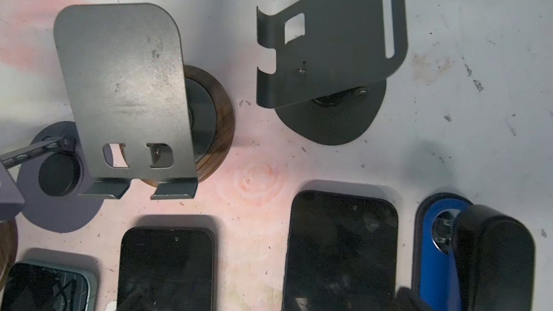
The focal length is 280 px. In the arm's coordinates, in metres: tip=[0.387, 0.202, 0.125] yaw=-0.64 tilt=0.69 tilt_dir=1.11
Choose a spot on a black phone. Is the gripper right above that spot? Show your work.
Black phone: pixel (167, 261)
Spot straight below the gripper: (285, 255)
Offset right in the picture ≈ -0.086 m
Offset up in the picture ≈ -0.005 m
Picture right, in the arm's axes = (cos(yaw), sin(yaw)) = (cos(-0.64), sin(-0.64)) = (0.802, -0.597)
Picture up, in the arm's axes = (-sin(yaw), cos(yaw)) = (0.597, 0.802)
Move = offset right * picture right + offset up * picture up = -0.086 * (0.802, -0.597) + (-0.005) * (0.597, 0.802) = (-0.072, 0.047) m
New position = tip + move = (0.387, 0.202) + (-0.072, 0.047) = (0.315, 0.249) m
Length of the move = sqrt((-0.072)^2 + 0.047^2) = 0.086 m
Lined up (within 0.02 m)? 0.086 >= 0.02, so no
